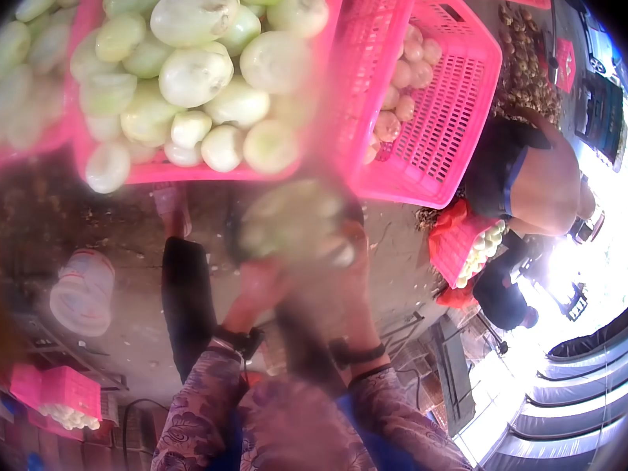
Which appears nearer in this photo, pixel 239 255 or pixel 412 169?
pixel 239 255

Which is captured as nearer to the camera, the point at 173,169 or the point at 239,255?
the point at 173,169

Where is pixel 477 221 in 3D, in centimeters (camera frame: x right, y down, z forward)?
(91.3, -8.3, 112.0)

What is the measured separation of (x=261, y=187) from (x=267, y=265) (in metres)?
0.177

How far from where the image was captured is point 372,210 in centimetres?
110.8

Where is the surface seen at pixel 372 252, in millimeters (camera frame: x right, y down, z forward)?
(314, 91, 1274)

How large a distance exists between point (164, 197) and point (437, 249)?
149.1 cm

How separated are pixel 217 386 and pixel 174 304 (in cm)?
23.9

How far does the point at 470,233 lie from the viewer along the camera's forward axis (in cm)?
114.0

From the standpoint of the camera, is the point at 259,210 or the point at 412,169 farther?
the point at 412,169

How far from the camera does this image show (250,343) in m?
0.423

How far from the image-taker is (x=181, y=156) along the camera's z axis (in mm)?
286

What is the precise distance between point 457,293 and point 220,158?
6.986 feet

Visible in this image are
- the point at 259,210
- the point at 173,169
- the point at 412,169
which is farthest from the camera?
the point at 412,169

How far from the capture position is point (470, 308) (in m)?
2.360

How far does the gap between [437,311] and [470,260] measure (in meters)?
1.381

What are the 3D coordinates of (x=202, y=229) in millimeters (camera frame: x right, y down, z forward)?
(-406, -22, 817)

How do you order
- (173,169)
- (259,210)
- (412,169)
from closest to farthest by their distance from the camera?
(173,169), (259,210), (412,169)

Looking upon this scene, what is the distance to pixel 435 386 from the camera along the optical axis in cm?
220.4

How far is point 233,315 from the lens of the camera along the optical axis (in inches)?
16.51

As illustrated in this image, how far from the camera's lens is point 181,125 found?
236mm

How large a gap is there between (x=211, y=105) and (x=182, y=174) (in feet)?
0.371

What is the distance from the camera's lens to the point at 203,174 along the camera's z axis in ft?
1.069
